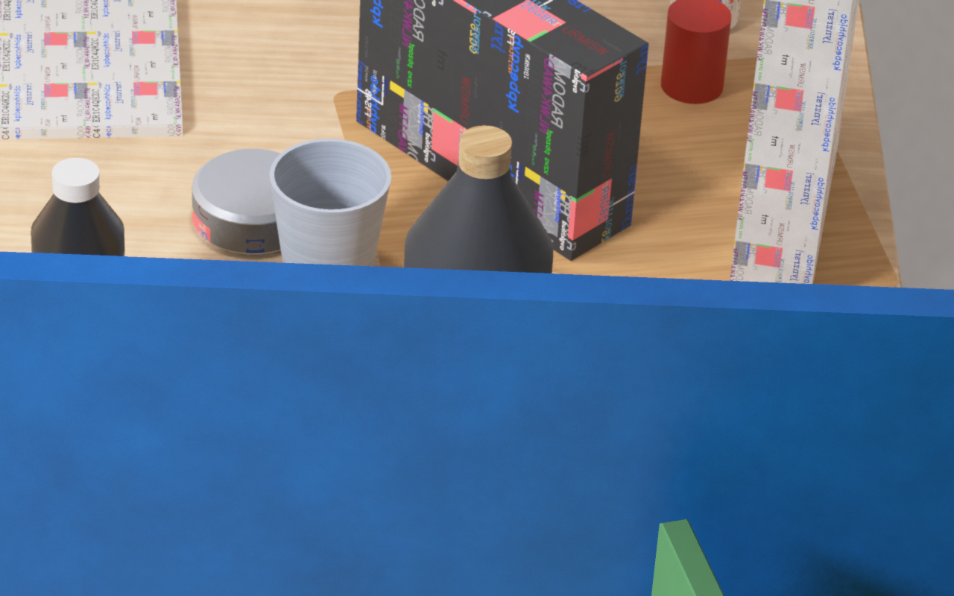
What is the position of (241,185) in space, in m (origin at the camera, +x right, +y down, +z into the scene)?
(-0.163, -0.078, 2.363)

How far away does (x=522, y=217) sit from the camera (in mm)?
1974

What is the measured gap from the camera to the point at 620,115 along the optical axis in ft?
7.621

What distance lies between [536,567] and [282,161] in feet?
2.305

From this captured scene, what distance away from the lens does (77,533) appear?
163.6cm

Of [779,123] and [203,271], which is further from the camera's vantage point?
[779,123]

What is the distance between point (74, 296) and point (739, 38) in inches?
44.67

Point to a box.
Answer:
(519, 89)

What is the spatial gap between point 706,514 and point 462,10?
780 millimetres

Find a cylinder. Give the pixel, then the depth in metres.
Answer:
[695, 51], 2.492 metres

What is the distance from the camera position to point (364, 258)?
229.6cm

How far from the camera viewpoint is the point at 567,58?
2.285 meters

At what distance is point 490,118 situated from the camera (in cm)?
236.5

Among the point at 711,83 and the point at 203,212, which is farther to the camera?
the point at 711,83

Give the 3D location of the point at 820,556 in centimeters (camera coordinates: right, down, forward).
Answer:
(16.6, 12.5, 164.3)

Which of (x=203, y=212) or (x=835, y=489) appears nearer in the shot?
(x=835, y=489)

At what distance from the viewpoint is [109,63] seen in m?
2.510

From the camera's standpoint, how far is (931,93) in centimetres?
375.5

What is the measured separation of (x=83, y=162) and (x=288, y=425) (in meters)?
0.625
